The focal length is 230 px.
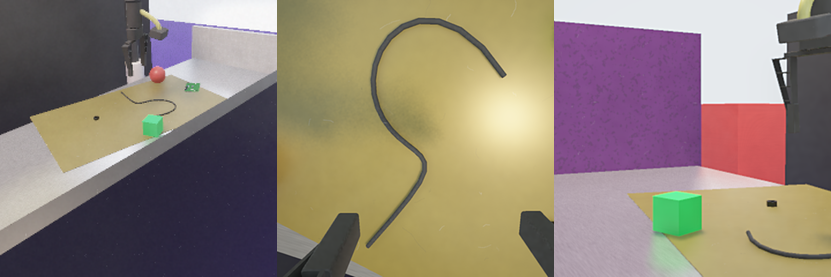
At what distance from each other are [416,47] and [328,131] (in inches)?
4.94

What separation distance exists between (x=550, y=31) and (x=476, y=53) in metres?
0.070

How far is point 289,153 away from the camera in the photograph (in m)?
0.251

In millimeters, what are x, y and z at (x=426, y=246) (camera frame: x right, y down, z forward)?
(14, 131, 275)

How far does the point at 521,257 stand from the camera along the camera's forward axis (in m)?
0.272

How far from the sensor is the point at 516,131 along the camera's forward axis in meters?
0.233

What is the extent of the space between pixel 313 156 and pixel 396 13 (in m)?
0.170

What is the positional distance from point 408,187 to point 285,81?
169 millimetres

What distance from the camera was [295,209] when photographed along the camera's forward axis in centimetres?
27.0

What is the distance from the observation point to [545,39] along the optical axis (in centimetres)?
21.0

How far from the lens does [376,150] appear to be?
24.6 cm

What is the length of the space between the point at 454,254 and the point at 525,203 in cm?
10.4

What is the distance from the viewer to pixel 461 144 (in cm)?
24.0

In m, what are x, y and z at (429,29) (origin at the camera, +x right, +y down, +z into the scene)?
(0.013, -0.102, 0.212)

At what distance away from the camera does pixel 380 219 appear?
0.878 feet

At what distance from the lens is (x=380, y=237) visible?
0.274 m

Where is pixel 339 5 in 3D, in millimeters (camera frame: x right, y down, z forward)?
(-70, -122, 211)
